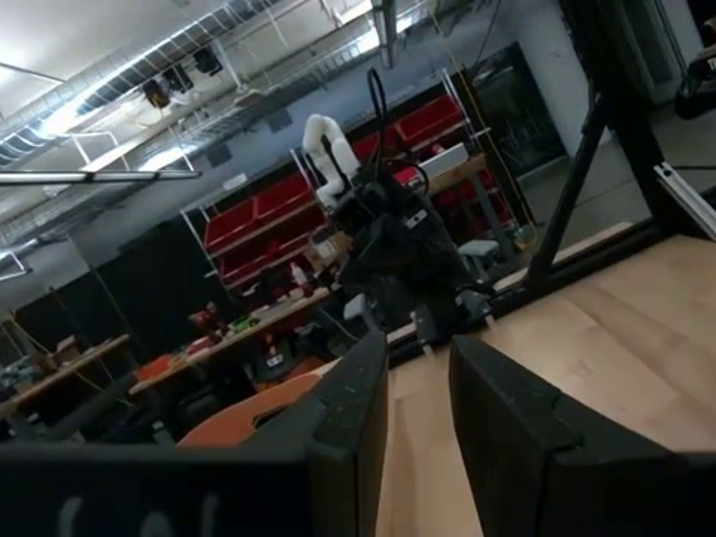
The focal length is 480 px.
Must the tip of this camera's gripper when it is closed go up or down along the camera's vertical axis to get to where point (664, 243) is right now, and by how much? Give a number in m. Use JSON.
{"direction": "up", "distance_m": 0.056}

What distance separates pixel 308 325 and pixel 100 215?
115.36 inches

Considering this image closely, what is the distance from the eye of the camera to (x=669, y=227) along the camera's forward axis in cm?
68.0

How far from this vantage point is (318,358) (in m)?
2.996

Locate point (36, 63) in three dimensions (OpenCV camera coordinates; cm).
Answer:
(-232.0, -148.3, 359.3)

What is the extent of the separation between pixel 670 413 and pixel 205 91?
15.650 feet

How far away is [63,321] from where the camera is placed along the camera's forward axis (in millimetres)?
4364

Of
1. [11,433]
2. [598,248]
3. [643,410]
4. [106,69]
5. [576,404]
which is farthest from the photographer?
[106,69]

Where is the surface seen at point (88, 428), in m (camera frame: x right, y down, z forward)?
(-1.954, 1.166, 3.576)

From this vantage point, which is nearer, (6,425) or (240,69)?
(6,425)

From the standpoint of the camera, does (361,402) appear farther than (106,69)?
No

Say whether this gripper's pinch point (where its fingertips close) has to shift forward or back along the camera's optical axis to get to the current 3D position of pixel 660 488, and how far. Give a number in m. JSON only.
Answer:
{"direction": "back", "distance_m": 0.070}

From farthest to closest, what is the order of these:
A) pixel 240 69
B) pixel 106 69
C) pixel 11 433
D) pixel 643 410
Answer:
pixel 240 69 > pixel 106 69 > pixel 11 433 > pixel 643 410

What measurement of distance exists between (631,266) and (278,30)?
14.533 feet

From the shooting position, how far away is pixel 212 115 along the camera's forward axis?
182.19 inches

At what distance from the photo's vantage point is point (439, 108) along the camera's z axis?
157.01 inches

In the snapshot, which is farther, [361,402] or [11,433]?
[11,433]

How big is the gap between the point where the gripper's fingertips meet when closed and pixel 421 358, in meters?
0.649

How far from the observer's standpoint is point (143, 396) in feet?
11.047

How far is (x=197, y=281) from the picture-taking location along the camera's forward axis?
422.6cm

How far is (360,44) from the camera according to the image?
4.607 metres

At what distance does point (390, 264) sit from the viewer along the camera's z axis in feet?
1.999

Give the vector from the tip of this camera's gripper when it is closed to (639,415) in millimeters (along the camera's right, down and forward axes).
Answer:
(216, 101, 275)

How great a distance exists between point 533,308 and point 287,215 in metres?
3.248

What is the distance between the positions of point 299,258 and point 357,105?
6.548ft

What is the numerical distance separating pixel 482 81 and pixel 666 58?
63.08 inches

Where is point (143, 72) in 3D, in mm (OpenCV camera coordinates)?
(-1705, -1566, 3934)
